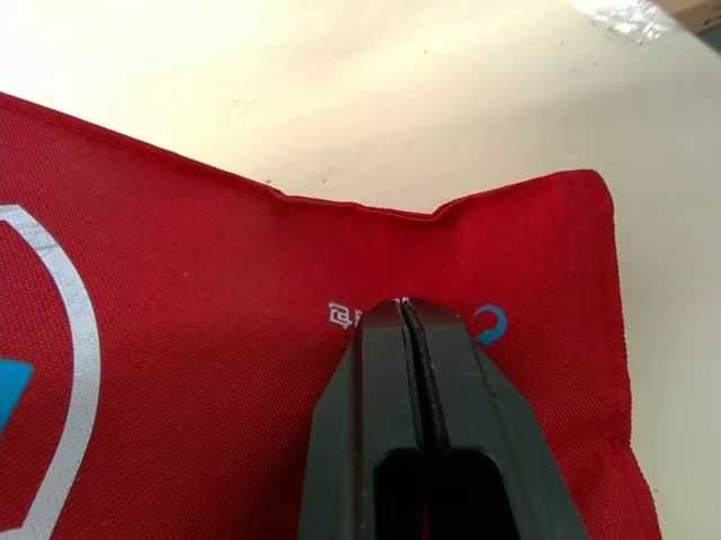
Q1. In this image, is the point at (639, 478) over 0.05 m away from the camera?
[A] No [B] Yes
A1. B

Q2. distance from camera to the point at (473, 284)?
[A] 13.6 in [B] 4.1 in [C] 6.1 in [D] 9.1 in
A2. B

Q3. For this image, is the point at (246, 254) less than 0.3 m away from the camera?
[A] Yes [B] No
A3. A

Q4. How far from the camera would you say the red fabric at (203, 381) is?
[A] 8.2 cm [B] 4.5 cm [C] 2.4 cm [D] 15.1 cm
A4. A

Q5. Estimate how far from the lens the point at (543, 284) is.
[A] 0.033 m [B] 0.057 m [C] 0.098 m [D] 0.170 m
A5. C

